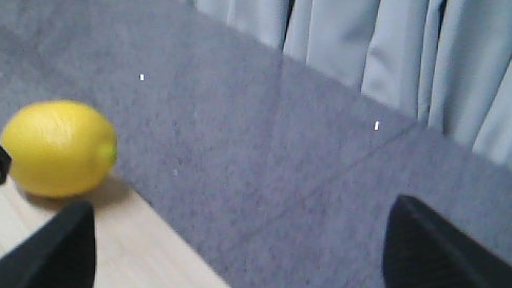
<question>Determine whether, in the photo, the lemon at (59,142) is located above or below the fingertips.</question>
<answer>The lemon at (59,142) appears above the fingertips in the photo.</answer>
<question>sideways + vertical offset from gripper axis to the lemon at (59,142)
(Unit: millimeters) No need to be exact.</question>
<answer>Move the gripper 122 mm to the left and 80 mm down.</answer>
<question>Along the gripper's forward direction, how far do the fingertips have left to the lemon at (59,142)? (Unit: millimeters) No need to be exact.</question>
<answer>213 mm along the approach axis.</answer>
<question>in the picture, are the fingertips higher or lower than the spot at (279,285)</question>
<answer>In the picture, the fingertips appear higher than the spot at (279,285).</answer>
